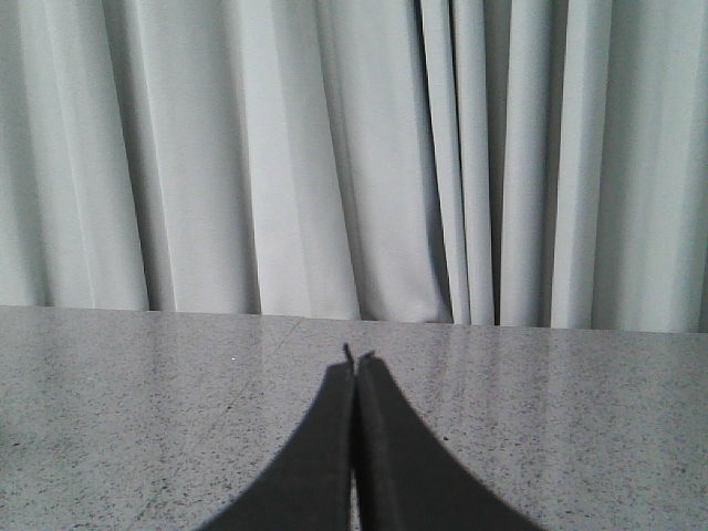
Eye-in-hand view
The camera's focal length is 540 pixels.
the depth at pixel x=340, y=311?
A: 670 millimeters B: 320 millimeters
A
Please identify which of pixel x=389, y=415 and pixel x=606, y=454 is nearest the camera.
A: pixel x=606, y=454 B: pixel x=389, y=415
B
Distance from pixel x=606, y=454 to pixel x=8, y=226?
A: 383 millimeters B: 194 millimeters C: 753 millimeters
C
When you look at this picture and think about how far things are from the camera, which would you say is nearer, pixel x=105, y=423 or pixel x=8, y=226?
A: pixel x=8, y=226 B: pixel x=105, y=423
B
